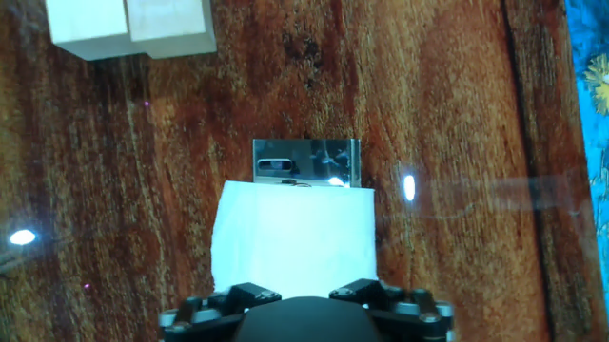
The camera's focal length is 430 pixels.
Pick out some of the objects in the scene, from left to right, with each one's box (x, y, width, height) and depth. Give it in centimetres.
white box: [46, 0, 97, 61]; 34.3 cm
white box: [127, 0, 90, 59]; 34.3 cm

